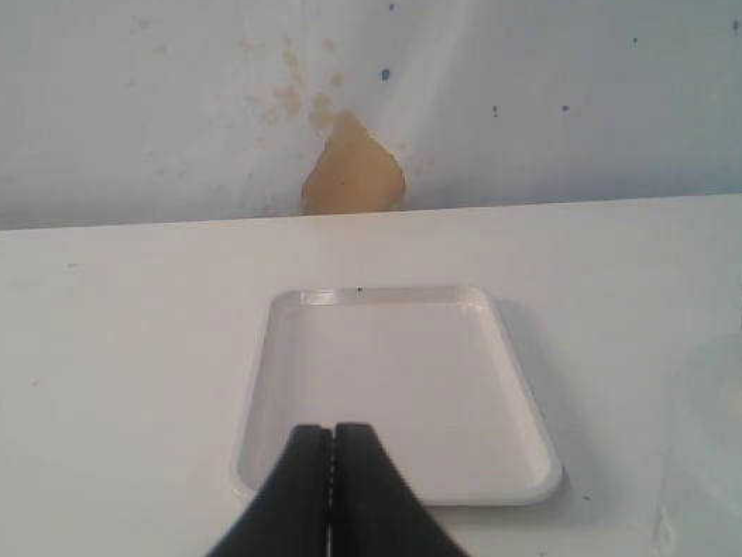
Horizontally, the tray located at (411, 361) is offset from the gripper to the right.
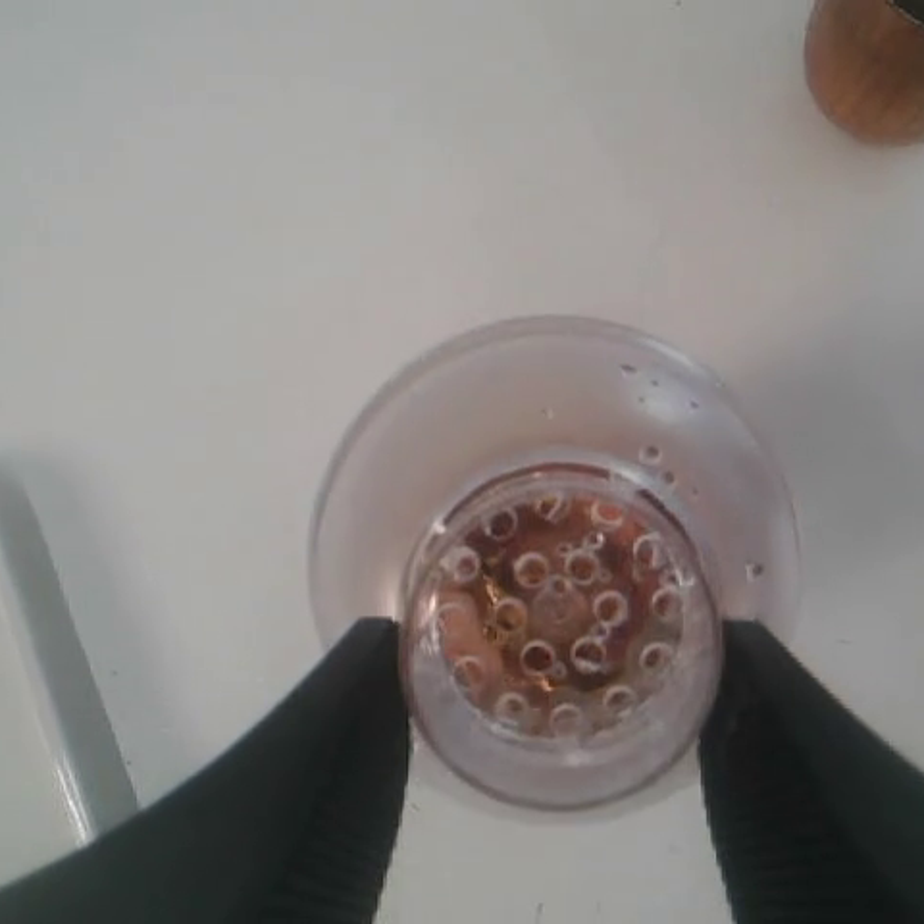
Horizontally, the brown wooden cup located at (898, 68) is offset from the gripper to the right.
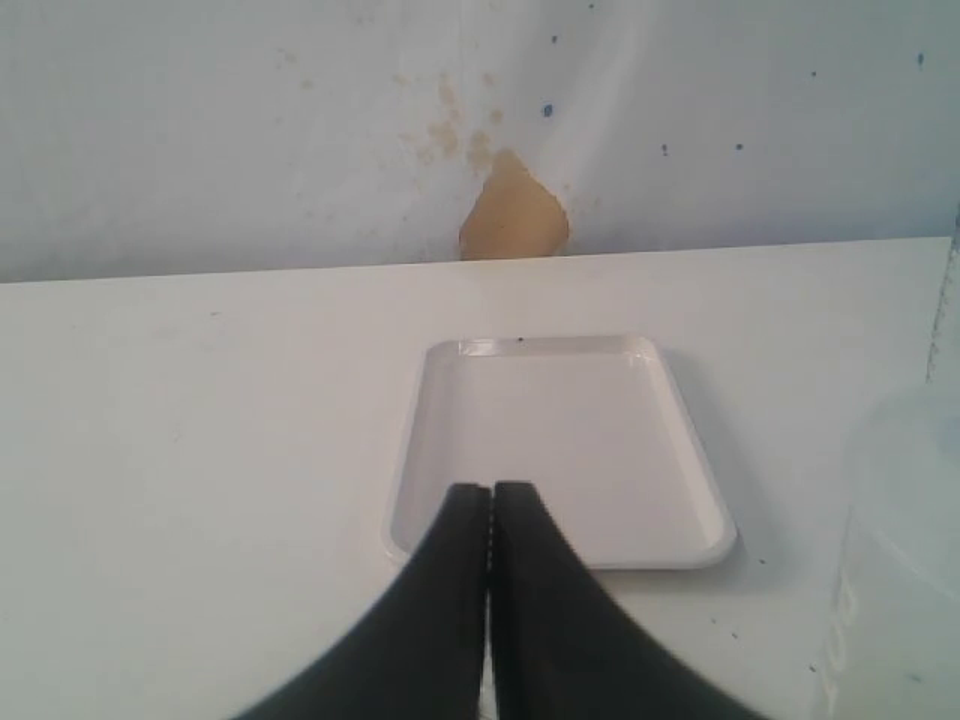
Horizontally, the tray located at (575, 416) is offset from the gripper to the right.
